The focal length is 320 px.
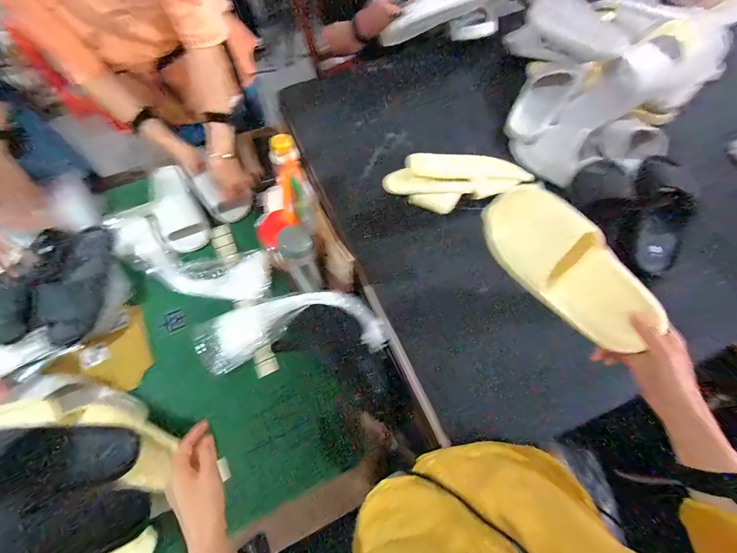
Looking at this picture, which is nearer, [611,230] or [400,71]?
[611,230]

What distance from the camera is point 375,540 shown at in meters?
0.407

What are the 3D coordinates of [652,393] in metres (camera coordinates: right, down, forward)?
(0.333, 0.137, 0.379)

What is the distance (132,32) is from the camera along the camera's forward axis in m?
0.624

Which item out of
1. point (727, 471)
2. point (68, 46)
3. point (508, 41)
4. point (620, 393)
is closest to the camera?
point (727, 471)

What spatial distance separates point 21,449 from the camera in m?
0.504

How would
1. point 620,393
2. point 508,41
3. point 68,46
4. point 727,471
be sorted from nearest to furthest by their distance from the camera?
1. point 727,471
2. point 620,393
3. point 68,46
4. point 508,41

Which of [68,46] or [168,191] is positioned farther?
[168,191]

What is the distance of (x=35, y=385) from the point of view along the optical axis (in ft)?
2.066

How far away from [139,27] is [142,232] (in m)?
0.413

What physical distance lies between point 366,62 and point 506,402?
822 millimetres

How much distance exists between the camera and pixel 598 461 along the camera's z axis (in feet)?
1.370

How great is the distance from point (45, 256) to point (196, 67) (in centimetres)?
52.5

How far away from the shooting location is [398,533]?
383 mm

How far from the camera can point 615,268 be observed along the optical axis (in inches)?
14.96

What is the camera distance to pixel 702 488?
0.344 metres

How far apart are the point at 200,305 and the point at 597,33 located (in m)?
1.103

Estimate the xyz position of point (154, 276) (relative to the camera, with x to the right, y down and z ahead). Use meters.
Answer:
(-0.492, -0.001, 0.745)

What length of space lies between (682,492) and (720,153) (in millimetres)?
915

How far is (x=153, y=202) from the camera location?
0.806m

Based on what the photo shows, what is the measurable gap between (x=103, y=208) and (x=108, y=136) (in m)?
0.844

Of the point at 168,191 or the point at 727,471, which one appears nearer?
the point at 727,471

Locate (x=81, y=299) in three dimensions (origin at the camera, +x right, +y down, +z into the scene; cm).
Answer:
(-62.2, 4.9, 70.1)
